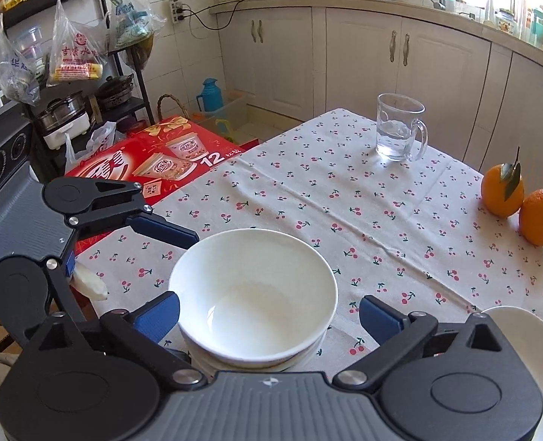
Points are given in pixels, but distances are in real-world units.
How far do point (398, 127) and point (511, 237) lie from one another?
24.9 cm

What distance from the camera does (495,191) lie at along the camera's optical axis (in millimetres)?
311

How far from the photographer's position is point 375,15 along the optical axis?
0.88 m

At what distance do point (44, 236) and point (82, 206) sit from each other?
0.04m

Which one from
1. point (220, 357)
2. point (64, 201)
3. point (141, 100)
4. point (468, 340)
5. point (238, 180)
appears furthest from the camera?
point (141, 100)

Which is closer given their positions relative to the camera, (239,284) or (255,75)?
(239,284)

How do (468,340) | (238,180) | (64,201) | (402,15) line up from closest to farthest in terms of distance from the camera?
(468,340) < (64,201) < (238,180) < (402,15)

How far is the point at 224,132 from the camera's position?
4.667 feet

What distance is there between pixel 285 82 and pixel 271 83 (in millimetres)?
115

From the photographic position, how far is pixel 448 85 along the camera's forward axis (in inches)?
33.25

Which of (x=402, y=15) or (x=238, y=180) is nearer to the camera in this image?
(x=238, y=180)

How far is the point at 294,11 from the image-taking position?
112.0 centimetres

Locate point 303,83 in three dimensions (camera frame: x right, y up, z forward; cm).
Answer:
(17.5, 74.4, 138.7)

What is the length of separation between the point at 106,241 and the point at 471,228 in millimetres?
515

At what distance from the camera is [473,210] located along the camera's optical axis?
346 millimetres

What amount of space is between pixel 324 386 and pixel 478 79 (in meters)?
1.17

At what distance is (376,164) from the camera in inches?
17.01

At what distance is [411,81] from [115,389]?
1.26 meters

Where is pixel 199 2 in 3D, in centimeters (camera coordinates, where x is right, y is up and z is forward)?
(-44.6, 138.0, 131.7)

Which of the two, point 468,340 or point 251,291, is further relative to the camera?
point 251,291

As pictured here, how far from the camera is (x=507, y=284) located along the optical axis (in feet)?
0.83

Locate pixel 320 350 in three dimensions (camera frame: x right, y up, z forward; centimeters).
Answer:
(4.4, -11.7, 23.1)

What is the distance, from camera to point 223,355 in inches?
4.97
